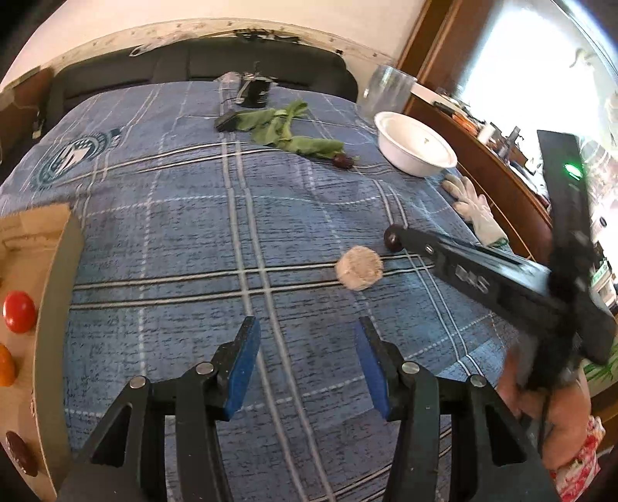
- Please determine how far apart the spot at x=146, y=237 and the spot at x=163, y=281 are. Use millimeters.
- 42 mm
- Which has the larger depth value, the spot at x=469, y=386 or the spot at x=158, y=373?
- the spot at x=158, y=373
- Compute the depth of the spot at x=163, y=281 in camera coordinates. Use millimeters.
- 136 mm
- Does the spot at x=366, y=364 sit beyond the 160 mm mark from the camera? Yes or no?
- no
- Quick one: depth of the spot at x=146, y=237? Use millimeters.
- 149 mm
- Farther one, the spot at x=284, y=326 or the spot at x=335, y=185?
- the spot at x=335, y=185
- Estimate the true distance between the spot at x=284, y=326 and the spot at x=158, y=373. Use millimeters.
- 84 mm
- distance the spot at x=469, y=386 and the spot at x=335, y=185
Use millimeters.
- 209 mm
